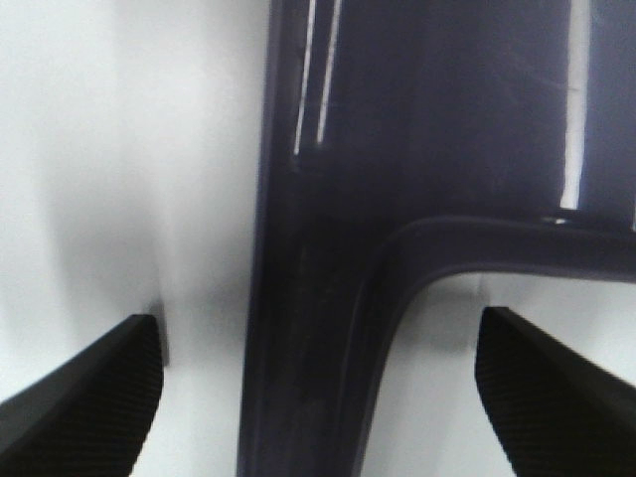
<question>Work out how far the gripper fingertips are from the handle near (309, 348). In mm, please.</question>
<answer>3 mm</answer>
